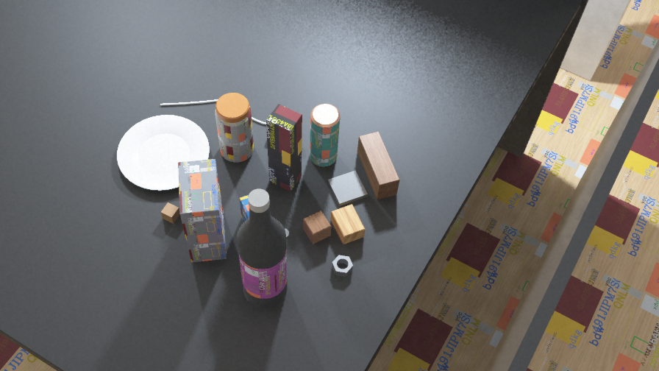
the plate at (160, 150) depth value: 1.5 m
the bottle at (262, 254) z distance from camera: 1.2 m
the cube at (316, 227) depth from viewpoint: 1.4 m
